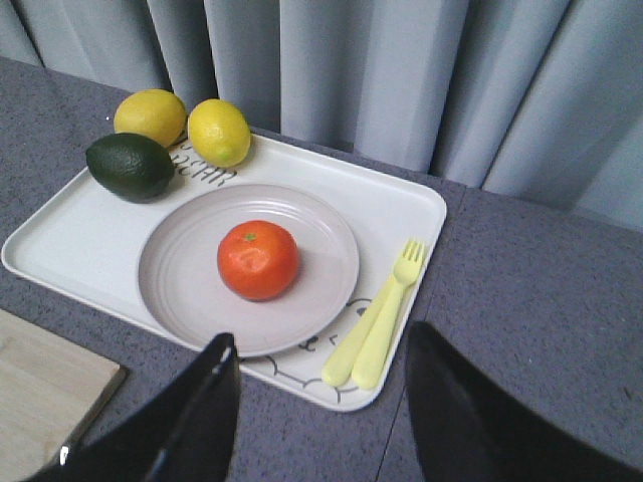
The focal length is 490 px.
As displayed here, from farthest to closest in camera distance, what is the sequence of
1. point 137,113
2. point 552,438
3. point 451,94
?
point 137,113
point 451,94
point 552,438

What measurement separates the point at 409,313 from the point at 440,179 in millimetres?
190

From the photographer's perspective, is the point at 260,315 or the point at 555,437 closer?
the point at 555,437

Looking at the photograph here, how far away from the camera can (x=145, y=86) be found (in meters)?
0.649

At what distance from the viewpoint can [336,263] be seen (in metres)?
0.472

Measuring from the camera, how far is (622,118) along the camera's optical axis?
445 millimetres

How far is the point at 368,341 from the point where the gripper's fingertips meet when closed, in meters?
0.301

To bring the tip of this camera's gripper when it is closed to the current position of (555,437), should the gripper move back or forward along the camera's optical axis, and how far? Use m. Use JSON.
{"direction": "back", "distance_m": 0.048}

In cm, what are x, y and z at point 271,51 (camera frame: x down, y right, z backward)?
(-20.3, -6.0, -56.0)

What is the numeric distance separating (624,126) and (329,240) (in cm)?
29.1

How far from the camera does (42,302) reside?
44.4 cm

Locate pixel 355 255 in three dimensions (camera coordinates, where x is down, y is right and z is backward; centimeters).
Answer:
(2.4, 2.8, -45.9)

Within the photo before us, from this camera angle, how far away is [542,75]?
0.432 m

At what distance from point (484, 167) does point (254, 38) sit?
287 mm

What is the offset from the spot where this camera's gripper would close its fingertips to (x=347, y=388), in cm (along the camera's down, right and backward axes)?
(9.2, 1.7, -27.0)

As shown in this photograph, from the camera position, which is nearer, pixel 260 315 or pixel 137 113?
pixel 260 315

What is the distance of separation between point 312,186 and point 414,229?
0.124 metres

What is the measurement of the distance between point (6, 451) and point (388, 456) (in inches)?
10.59

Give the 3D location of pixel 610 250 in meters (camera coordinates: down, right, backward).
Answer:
(0.020, 0.282, -0.490)

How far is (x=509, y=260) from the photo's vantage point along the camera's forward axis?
480 millimetres

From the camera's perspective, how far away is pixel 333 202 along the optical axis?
0.529 metres

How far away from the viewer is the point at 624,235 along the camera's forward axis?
502mm

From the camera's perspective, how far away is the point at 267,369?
40.0cm

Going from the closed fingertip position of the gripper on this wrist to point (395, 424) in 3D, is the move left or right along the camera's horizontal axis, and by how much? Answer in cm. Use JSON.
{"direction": "right", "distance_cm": 5.3}

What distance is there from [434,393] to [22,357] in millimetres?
396

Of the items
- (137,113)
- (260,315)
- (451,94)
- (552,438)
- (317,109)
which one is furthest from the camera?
(317,109)
